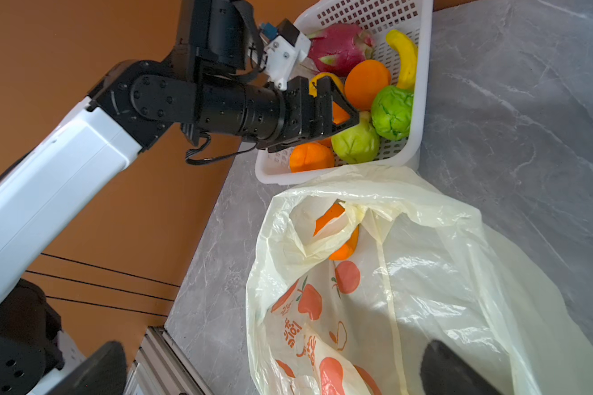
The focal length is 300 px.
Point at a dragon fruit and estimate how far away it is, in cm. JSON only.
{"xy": [343, 44], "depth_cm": 52.3}
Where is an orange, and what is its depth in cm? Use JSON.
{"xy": [370, 77], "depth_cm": 47.9}
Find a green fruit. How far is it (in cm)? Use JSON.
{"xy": [394, 100], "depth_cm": 41.6}
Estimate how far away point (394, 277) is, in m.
0.39
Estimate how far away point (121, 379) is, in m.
0.10
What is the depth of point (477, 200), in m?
0.36
